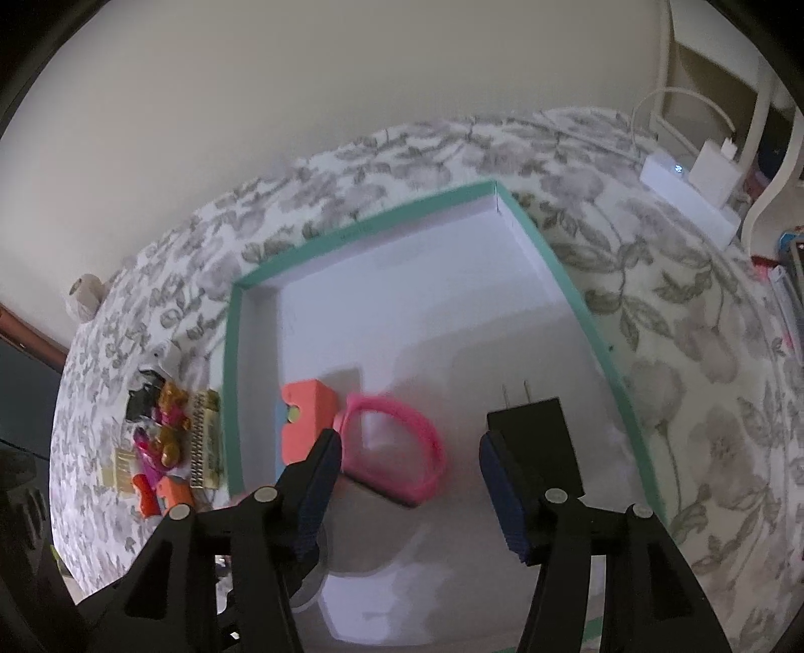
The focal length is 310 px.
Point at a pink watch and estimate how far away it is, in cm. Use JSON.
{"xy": [408, 495], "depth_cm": 15.4}
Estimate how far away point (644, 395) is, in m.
0.148
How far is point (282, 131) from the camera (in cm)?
32.7
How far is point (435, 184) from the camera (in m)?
0.258
